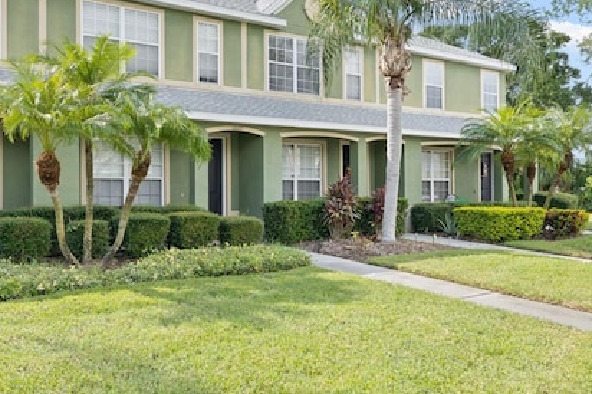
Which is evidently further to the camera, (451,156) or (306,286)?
(451,156)

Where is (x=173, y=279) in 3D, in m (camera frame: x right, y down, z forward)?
(-2.02, 1.35, 8.33)

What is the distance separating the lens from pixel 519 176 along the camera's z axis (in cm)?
2854

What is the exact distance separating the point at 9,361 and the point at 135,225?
5.74 m

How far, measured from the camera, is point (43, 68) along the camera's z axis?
10.6m

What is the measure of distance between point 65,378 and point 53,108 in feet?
17.0

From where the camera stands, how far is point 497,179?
22.1 meters

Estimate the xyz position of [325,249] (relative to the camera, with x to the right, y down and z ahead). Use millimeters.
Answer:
(690, 1260, 12474)

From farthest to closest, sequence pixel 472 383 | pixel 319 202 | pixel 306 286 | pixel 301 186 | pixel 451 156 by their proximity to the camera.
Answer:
pixel 451 156, pixel 301 186, pixel 319 202, pixel 306 286, pixel 472 383

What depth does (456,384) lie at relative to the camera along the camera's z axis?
4.47 m

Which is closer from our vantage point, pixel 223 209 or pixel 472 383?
pixel 472 383

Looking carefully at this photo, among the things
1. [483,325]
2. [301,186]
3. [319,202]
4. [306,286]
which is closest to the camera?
[483,325]

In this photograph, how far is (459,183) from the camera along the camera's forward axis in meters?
20.5

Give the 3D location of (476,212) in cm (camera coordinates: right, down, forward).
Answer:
(522, 43, 1536)

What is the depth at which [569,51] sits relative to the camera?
121ft

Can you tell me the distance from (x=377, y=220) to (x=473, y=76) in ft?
33.9

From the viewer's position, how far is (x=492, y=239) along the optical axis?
15024 mm

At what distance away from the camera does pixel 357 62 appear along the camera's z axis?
17759 mm

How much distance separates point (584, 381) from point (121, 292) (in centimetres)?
561

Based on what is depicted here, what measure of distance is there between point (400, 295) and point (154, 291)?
3.61m

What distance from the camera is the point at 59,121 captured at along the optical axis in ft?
25.8

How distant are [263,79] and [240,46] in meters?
1.20

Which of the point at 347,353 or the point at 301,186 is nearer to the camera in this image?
the point at 347,353
